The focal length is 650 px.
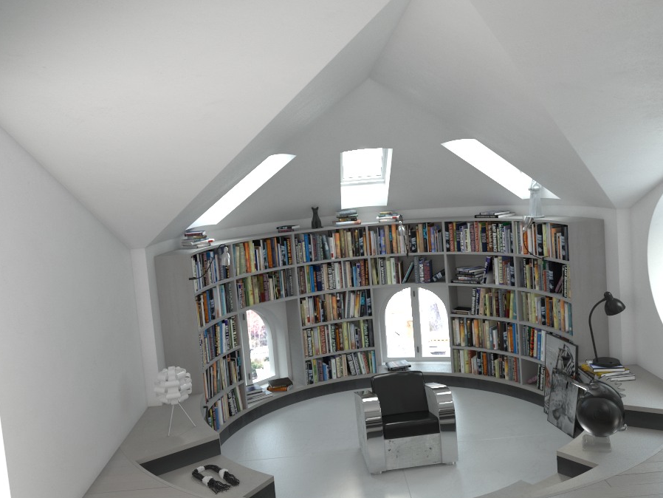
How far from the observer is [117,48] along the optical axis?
3.07 m

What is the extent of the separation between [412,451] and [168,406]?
2267 millimetres

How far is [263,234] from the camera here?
7.70m

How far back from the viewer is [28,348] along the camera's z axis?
3796 mm

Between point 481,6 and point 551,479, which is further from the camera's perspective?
point 551,479

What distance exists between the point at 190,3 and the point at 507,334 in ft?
18.9

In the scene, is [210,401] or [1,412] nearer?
[1,412]

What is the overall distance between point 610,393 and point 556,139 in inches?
74.3

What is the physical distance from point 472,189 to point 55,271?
4.79 meters

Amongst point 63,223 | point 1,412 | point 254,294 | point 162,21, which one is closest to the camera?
point 162,21

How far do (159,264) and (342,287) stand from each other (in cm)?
263

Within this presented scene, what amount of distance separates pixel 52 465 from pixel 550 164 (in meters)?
4.40

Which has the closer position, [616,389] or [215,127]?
[215,127]

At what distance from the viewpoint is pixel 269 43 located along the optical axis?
313 centimetres

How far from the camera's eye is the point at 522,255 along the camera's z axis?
712 centimetres

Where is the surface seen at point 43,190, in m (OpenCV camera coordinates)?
(-1.83, -0.37, 4.16)

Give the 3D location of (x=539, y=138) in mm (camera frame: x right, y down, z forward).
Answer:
(1552, -824, 4864)

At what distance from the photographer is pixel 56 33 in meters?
2.93

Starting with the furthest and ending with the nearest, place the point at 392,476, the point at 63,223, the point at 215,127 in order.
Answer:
1. the point at 392,476
2. the point at 63,223
3. the point at 215,127

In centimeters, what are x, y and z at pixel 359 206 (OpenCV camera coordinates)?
(36, -53, 818)

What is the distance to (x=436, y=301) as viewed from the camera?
107 feet

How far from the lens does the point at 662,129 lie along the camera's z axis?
4440 millimetres

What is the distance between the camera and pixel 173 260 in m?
6.24
